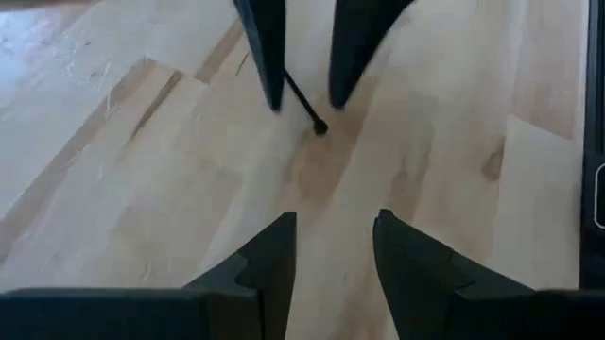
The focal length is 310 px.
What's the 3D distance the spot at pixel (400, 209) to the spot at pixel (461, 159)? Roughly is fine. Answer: 5 cm
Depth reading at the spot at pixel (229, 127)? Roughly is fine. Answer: 18 cm
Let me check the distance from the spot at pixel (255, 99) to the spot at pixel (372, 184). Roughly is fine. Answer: 9 cm
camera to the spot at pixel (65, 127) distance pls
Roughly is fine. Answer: 16 cm
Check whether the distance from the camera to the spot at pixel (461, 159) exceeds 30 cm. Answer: no
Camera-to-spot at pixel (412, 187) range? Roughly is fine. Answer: 17 cm
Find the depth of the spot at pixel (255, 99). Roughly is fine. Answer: 19 cm
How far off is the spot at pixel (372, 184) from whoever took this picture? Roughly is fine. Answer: 18 cm
